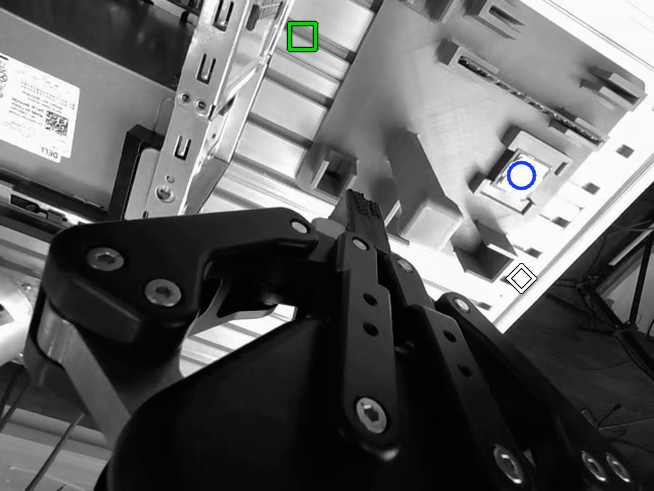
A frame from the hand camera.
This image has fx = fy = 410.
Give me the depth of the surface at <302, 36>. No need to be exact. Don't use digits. Thirty-one centimetres.
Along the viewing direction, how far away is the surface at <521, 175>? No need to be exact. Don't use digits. Thirty-five centimetres.
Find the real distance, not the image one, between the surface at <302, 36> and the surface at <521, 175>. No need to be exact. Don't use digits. Twenty-two centimetres.
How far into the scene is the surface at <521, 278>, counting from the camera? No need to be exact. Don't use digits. Forty-three centimetres.
